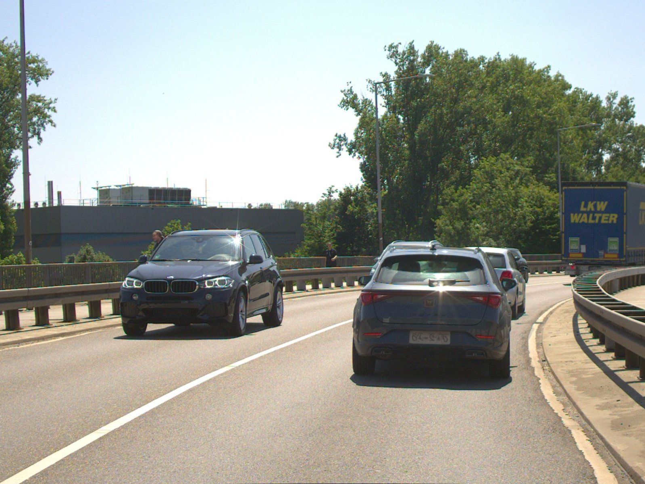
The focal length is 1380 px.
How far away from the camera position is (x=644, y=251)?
54.6 metres

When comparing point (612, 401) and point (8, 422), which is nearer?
point (8, 422)

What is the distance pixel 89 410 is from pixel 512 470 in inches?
176

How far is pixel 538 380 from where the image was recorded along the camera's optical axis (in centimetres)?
1535

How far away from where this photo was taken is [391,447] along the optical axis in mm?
10211

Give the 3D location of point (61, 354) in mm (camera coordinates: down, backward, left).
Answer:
(1507, -18725, 3528)

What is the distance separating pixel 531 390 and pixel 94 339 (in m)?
9.06

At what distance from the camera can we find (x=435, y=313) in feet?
46.3

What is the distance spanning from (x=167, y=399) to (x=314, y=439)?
10.0ft

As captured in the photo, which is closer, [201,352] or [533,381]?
[533,381]

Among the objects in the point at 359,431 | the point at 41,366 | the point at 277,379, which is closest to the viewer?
the point at 359,431

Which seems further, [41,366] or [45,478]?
[41,366]

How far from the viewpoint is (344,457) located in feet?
31.7

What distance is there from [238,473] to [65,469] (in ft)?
3.74

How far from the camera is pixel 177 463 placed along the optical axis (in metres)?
9.34

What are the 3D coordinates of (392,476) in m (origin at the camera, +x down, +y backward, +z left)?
(1.50, -8.91, -0.45)

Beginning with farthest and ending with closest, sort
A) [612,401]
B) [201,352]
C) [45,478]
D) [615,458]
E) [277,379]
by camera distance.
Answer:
[201,352], [277,379], [612,401], [615,458], [45,478]

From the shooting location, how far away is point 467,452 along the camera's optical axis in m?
10.1

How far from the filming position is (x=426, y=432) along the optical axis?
11.1 metres

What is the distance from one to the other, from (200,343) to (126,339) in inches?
64.4

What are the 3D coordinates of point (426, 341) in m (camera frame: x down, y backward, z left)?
(1.01, -14.07, -1.06)

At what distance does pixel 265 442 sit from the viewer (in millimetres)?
10350

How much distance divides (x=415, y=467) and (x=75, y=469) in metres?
2.24
